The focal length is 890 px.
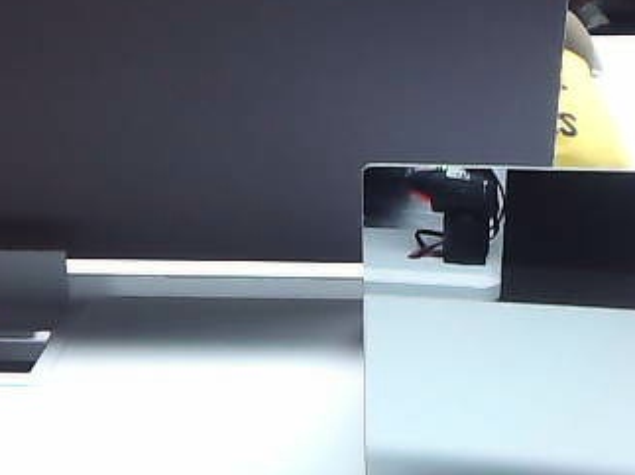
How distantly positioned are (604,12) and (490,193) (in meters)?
3.339

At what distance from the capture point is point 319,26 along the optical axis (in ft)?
2.282

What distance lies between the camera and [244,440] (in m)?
0.651

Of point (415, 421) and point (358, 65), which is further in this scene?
point (358, 65)

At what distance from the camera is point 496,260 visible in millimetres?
514

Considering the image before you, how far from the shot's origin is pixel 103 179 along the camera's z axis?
791 mm

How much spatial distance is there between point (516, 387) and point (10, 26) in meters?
0.484

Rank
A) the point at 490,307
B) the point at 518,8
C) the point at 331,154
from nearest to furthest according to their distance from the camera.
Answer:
1. the point at 490,307
2. the point at 518,8
3. the point at 331,154

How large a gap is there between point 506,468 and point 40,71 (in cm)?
47.9

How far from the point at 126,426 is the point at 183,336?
0.372ft

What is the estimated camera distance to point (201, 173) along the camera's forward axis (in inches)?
30.63

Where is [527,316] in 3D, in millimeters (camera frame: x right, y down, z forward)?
(124, 47, 524)

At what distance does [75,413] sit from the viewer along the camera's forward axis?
2.256 ft

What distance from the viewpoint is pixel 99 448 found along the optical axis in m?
0.654

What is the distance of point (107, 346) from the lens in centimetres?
75.8

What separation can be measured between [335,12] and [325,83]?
6.0cm

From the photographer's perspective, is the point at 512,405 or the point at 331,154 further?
the point at 331,154

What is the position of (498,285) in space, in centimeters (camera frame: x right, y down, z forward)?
(10.6, 2.8, 51.9)

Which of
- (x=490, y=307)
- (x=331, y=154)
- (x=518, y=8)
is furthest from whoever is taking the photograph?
(x=331, y=154)

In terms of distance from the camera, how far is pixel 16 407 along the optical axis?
0.698m

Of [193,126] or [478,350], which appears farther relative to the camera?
[193,126]

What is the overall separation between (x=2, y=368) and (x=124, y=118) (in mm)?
223

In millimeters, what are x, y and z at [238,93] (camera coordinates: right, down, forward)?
(-65, -119, 733)
